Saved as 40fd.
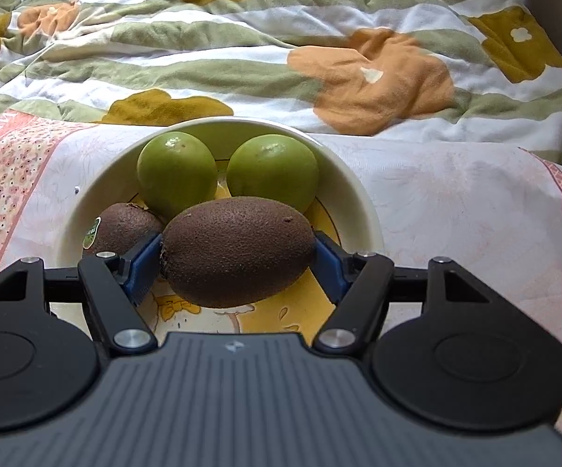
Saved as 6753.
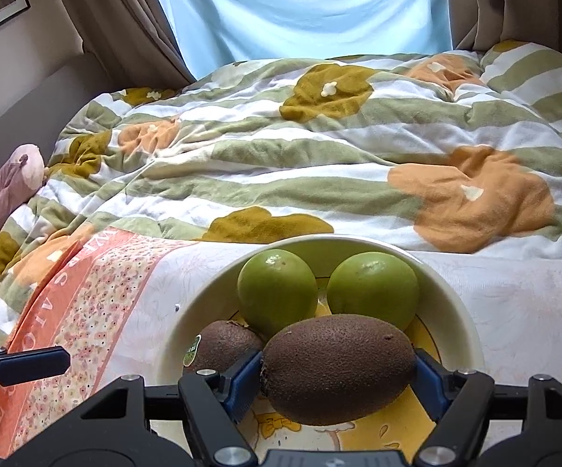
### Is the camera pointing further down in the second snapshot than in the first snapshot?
no

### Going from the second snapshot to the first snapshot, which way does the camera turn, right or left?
right

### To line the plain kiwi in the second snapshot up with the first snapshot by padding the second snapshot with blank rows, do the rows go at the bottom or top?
bottom

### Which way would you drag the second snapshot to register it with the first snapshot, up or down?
up

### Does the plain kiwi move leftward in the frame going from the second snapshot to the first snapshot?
yes

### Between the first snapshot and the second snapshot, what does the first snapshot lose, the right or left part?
left

